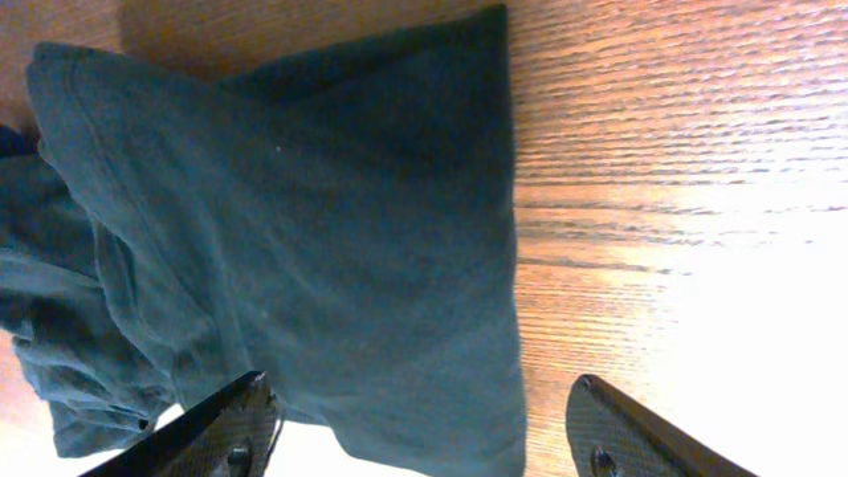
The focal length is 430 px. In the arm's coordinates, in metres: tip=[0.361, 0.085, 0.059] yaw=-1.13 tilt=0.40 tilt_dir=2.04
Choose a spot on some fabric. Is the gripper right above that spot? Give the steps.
Fabric: pixel (363, 147)
Going straight down, the gripper lands at: (493, 266)
Error right in the picture ≈ -0.046 m
Error up in the picture ≈ 0.037 m
Picture right, in the arm's axes = (cos(yaw), sin(yaw)) = (cos(-1.13), sin(-1.13)) = (0.427, -0.904)
Picture up, in the arm's axes = (-sin(yaw), cos(yaw)) = (0.904, 0.427)
Move = error right × picture right + error up × picture up = -0.046 × (0.427, -0.904) + 0.037 × (0.904, 0.427) = (0.014, 0.057) m
New position = tip + move = (0.361, 0.085) + (0.014, 0.057) = (0.375, 0.142) m
Distance to move = √(0.014² + 0.057²) = 0.059 m
Lined up (within 0.02 m)? 0.059 ≥ 0.02, so no
